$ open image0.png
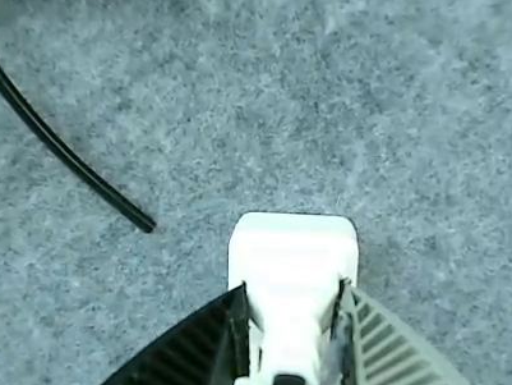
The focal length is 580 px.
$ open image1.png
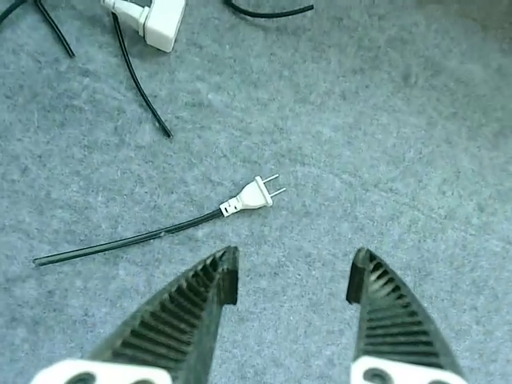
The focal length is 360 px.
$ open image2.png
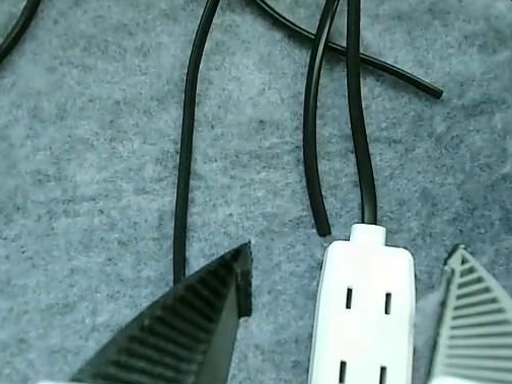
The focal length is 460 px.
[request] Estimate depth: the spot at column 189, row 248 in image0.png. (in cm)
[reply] around 13.6 cm
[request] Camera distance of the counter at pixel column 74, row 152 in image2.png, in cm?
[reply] around 18.1 cm
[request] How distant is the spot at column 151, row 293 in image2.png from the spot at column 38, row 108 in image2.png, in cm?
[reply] around 8.6 cm
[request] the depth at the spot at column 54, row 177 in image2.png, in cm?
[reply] around 17.9 cm
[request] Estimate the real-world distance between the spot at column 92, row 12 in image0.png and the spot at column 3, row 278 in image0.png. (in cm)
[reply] around 6.7 cm
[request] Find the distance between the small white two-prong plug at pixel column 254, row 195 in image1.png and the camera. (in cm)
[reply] around 28.1 cm
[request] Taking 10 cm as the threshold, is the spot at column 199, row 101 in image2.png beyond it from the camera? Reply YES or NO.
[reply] YES
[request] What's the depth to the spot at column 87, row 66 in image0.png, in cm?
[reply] around 12.4 cm
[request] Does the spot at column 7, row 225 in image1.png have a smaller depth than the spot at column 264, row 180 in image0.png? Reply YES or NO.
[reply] NO
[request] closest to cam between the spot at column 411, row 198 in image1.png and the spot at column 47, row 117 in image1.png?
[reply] the spot at column 47, row 117 in image1.png
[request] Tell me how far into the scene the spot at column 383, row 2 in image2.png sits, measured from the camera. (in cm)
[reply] around 17.9 cm
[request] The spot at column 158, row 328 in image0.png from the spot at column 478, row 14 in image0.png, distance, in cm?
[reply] around 10.1 cm
